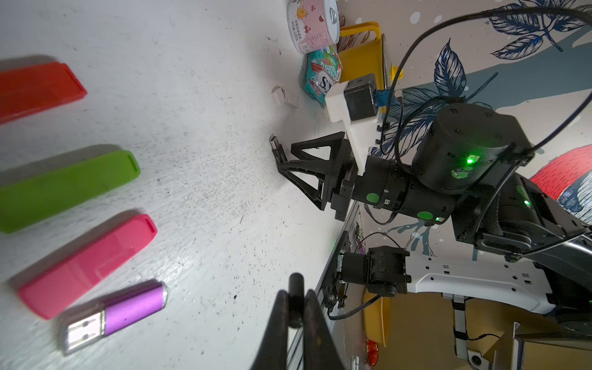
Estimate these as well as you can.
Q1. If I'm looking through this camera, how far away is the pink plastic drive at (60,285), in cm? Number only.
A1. 9.8

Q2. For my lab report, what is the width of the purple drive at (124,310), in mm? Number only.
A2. 17

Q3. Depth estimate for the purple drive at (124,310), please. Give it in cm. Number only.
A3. 12.0

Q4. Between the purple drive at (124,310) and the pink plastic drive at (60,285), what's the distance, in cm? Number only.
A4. 3.5

